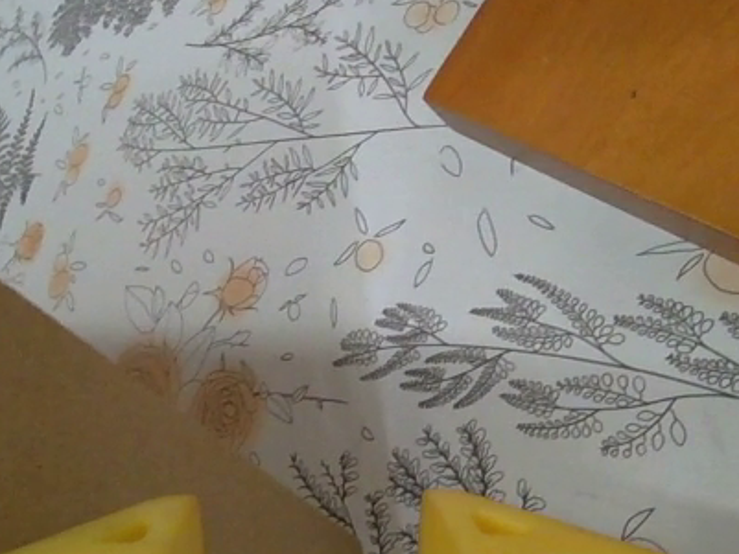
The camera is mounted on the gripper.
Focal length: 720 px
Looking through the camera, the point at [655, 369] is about 15 centimeters away.
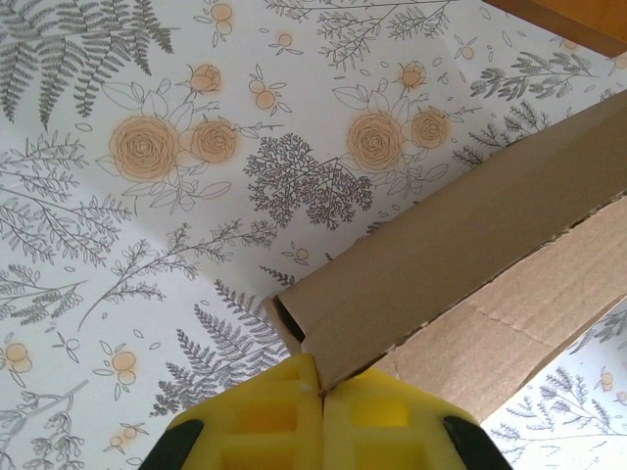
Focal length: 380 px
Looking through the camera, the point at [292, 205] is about 25 centimeters away.
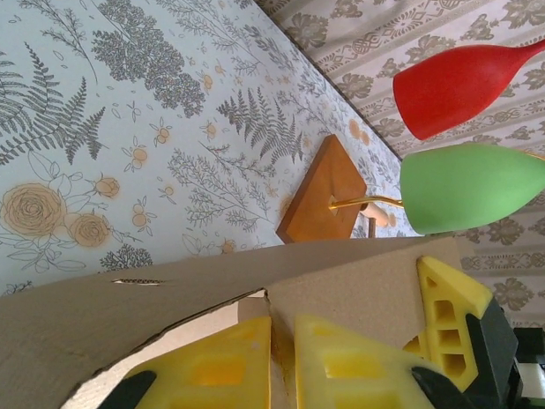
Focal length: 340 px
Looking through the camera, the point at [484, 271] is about 75 centimeters away.
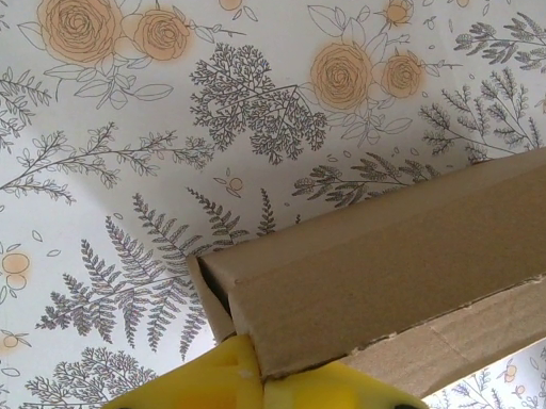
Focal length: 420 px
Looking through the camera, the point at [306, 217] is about 26 centimeters away.
